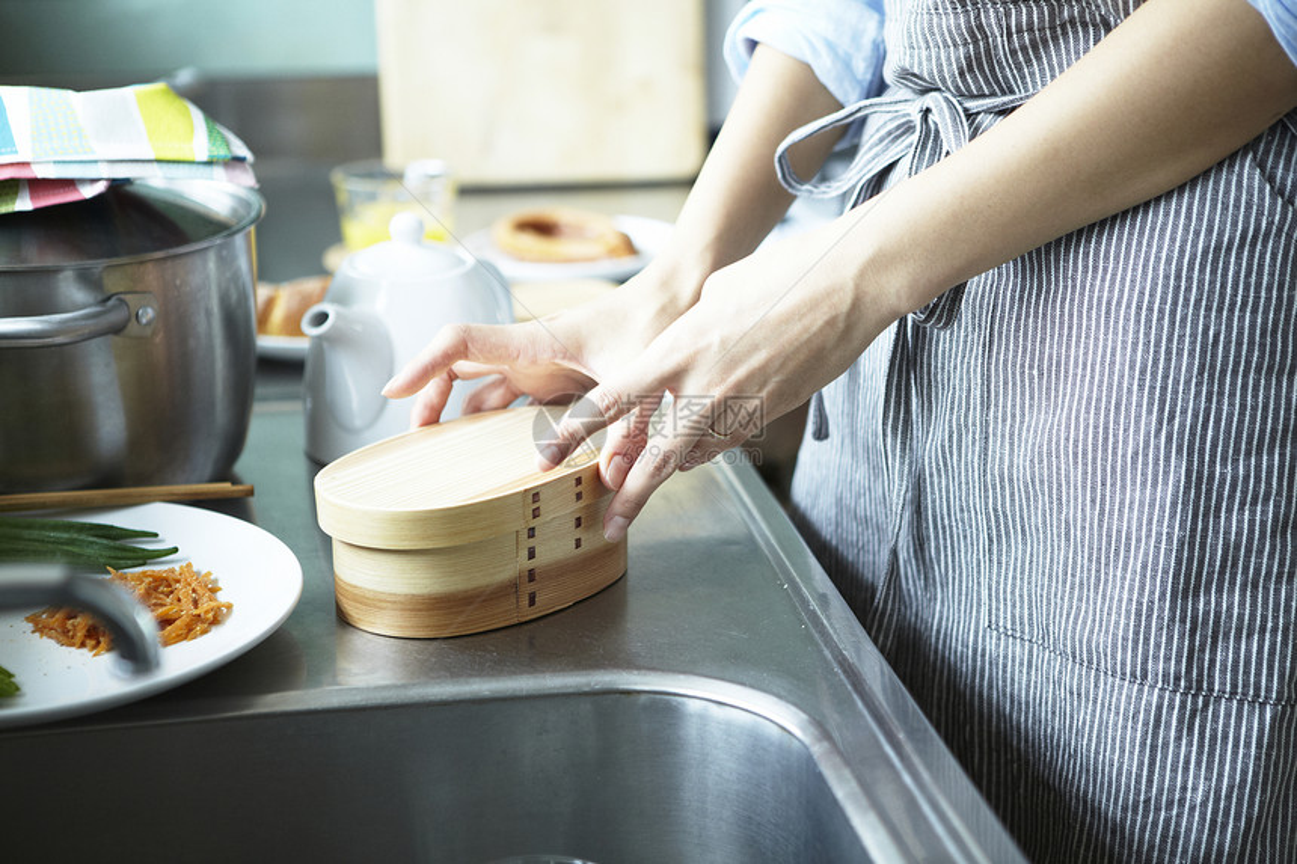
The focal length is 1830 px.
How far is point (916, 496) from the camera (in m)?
1.133
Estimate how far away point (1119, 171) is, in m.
0.975
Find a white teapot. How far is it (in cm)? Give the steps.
Location: (386, 333)
Edge pixels: (308, 454), (450, 246)
Apparent span = sqrt((450 - 308)^2 + (454 - 246)^2) = 252 px
Real span ≈ 16.5 cm
Depth = focal length * real span / apparent span = 1830 * 16.5 / 252 = 119.8 cm
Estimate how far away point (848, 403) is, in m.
1.208
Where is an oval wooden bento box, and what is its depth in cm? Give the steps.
Location: (463, 528)
Edge pixels: (328, 534), (602, 519)
Apparent span = sqrt((602 - 328)^2 + (534 - 519)^2) = 274 px
Real span ≈ 15.4 cm
Depth = focal length * real span / apparent span = 1830 * 15.4 / 274 = 102.9 cm
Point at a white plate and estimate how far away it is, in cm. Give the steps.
Location: (581, 269)
Edge pixels: (475, 257), (665, 242)
Apparent span = sqrt((665 - 475)^2 + (257 - 242)^2) = 191 px
Real span ≈ 18.4 cm
Depth = focal length * real span / apparent span = 1830 * 18.4 / 191 = 176.3 cm
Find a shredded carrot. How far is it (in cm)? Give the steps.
Location: (157, 594)
Edge pixels: (33, 631), (233, 603)
Apparent span = sqrt((233 - 33)^2 + (631 - 603)^2) = 202 px
Real span ≈ 11.0 cm
Depth = focal length * real span / apparent span = 1830 * 11.0 / 202 = 99.7 cm
